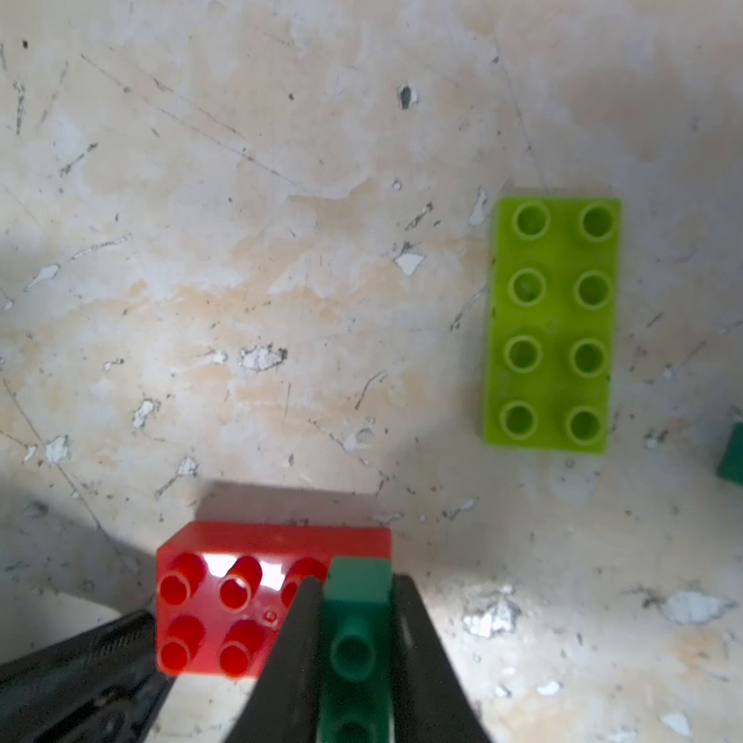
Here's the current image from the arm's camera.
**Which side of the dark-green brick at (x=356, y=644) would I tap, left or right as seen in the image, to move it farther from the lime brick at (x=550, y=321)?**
Right

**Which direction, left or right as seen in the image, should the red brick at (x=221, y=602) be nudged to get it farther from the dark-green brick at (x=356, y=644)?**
Left

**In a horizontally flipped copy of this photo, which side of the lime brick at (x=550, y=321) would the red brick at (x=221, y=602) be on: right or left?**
Right

